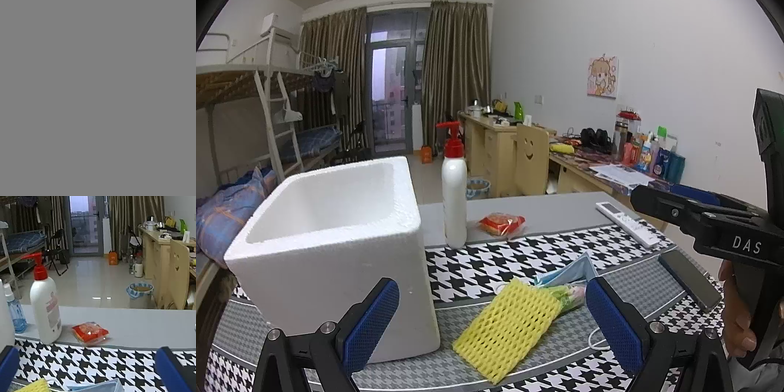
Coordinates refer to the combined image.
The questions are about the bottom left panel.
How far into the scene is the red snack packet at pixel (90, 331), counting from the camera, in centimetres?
About 38.4 centimetres.
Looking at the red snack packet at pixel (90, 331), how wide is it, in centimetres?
About 7.4 centimetres.
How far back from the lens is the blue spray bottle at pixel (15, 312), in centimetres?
About 41.8 centimetres.
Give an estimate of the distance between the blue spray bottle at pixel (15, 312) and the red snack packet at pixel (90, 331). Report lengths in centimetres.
About 19.1 centimetres.
